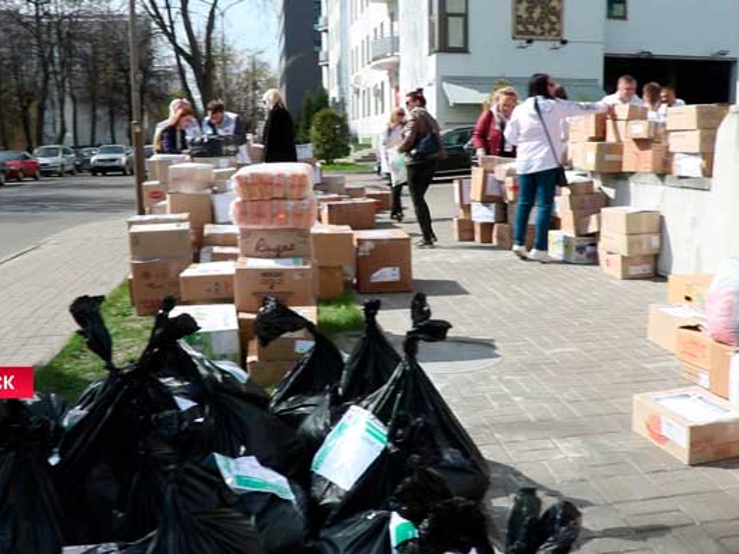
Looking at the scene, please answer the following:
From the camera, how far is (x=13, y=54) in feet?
154

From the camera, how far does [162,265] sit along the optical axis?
7.05 metres

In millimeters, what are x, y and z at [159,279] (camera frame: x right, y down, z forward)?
(-1804, 18, 7053)

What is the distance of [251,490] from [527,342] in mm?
3719

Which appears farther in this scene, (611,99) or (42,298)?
(611,99)

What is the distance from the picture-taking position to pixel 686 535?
3097 millimetres

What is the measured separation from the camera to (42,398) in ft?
10.8

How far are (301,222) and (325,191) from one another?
6150mm

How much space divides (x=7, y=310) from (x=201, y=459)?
6004mm

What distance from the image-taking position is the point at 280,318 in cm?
344

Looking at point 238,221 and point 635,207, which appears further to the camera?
point 635,207

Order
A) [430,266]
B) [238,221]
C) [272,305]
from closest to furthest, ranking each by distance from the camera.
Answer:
[272,305], [238,221], [430,266]

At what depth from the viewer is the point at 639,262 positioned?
8218 mm

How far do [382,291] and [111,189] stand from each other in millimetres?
23993

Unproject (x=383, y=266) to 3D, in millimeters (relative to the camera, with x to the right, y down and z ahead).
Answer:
(136, -101, 7727)

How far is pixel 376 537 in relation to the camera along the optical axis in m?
2.38

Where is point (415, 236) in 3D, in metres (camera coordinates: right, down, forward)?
(0.68, -0.59, 11.87)

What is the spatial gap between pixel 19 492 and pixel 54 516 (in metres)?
0.12

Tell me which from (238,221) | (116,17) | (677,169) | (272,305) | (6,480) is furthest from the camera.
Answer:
(116,17)

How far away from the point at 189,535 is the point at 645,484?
2246 millimetres

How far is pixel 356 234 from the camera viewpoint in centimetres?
804

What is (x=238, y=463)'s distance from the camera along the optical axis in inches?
105

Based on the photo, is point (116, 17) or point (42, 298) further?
point (116, 17)
